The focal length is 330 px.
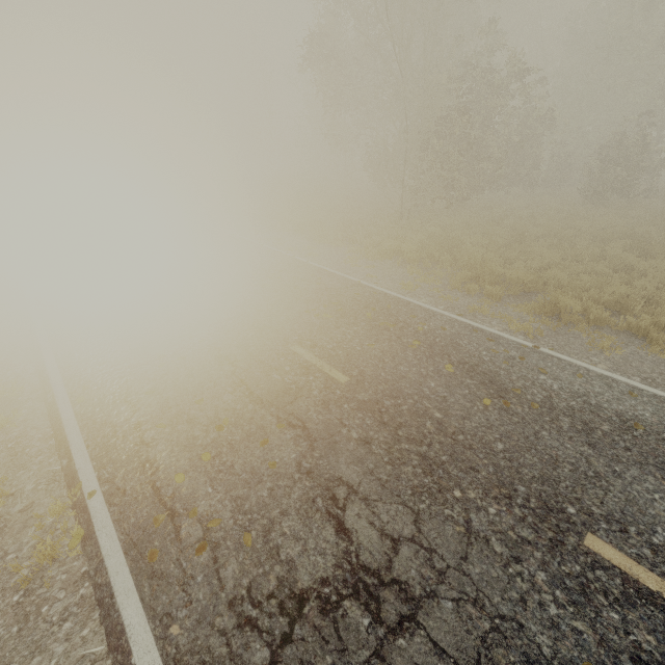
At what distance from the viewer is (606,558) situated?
326 cm

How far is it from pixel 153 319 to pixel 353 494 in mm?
6189

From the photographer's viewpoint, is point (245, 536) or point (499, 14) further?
point (499, 14)

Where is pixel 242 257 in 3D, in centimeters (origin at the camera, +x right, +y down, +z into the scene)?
(-311, -261, 1152)

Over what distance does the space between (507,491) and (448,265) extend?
8.33 meters

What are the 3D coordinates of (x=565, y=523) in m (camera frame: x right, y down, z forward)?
(2.49, 2.04, 3.55)

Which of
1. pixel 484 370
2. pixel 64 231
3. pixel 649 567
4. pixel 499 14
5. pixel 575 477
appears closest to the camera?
pixel 649 567

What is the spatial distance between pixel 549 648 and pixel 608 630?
0.57 metres

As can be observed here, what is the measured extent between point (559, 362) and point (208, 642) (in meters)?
6.61

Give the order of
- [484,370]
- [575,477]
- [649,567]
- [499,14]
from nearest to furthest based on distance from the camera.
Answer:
[649,567] < [575,477] < [484,370] < [499,14]

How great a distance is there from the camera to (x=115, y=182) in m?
32.1

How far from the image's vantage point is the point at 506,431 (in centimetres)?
466

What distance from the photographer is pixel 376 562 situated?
3.29 metres

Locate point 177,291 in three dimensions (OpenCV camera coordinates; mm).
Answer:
(-4194, -1108, 8977)

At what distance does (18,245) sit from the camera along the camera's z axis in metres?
13.4

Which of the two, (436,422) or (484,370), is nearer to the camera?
(436,422)

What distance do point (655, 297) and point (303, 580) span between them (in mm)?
10508

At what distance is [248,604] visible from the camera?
3.05 metres

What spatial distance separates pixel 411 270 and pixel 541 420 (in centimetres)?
666

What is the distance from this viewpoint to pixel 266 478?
411cm

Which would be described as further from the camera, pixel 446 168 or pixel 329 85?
pixel 329 85
